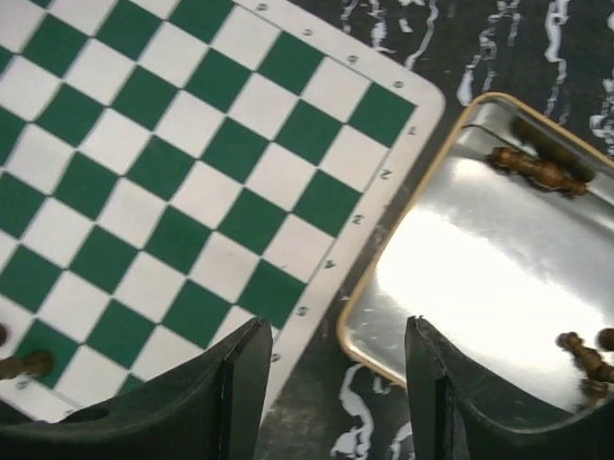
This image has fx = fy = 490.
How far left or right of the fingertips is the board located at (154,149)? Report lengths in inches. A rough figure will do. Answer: 5 inches to the left
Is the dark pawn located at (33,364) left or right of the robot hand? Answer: left
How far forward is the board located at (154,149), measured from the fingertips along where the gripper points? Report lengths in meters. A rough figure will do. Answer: about 0.20 meters
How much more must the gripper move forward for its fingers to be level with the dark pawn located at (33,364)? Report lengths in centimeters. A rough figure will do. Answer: about 7 centimeters
